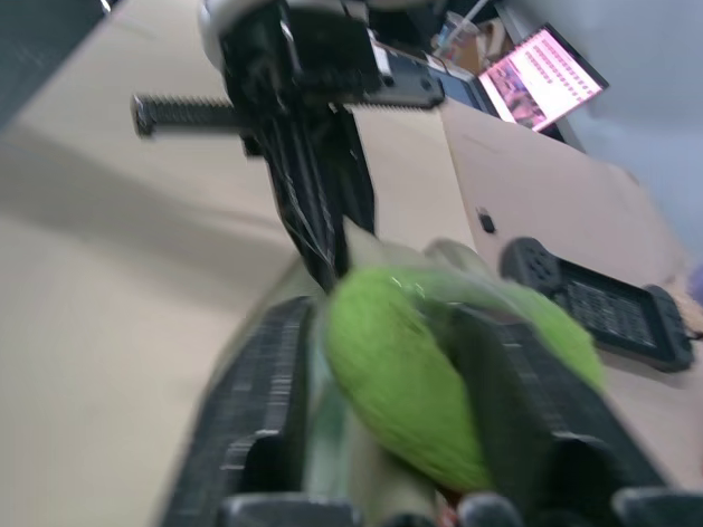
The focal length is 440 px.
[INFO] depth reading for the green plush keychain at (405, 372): 8.6cm
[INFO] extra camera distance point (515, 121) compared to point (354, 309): 91.3cm
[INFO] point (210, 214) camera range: 32.7cm
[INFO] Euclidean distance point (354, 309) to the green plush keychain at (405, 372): 1.6cm
